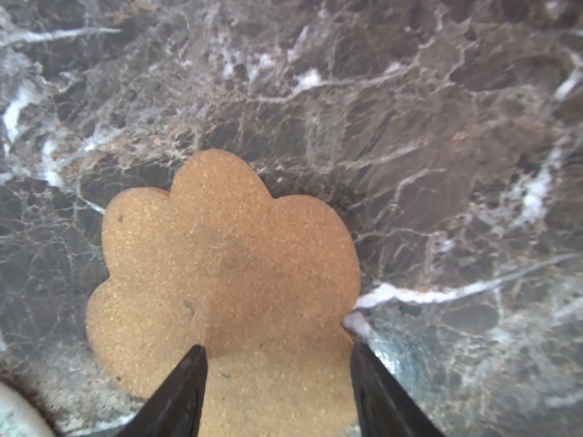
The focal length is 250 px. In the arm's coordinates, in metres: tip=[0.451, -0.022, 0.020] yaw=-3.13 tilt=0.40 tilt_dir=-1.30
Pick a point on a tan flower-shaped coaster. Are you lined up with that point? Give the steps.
Tan flower-shaped coaster: at (224, 257)
Spot straight below the gripper: (275, 348)
Offset right in the picture ≈ -0.020 m
Offset up in the picture ≈ 0.035 m
Picture right, in the arm's axes = (cos(yaw), sin(yaw)) = (cos(-3.13), sin(-3.13)) = (-1.000, -0.012)
Picture up, in the arm's axes = (-sin(yaw), cos(yaw)) = (0.012, -1.000)
Move = offset right · picture right + offset up · picture up = -0.020 · (-1.000, -0.012) + 0.035 · (0.012, -1.000) = (0.020, -0.035) m
New position = tip + move = (0.451, -0.022) + (0.020, -0.035) = (0.471, -0.057) m
Distance to move = √(0.020² + (-0.035)²) = 0.040 m
Lined up (within 0.02 m)? 0.040 ≥ 0.02, so no
